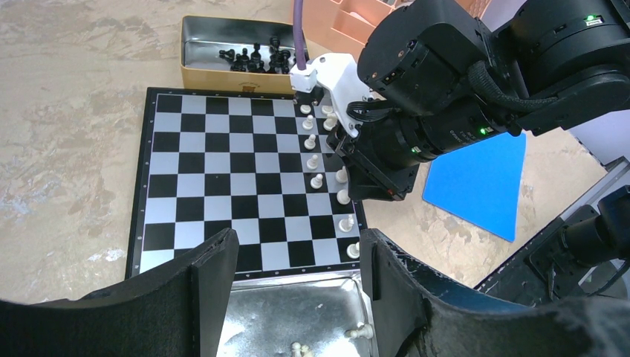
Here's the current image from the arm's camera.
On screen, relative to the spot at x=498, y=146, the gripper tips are lower.
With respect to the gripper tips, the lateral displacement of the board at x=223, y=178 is 0.114 metres to the left.
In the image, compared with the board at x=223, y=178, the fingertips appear lower.
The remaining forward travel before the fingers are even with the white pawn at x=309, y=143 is 0.264 metres.
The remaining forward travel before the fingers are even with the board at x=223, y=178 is 0.195 metres.
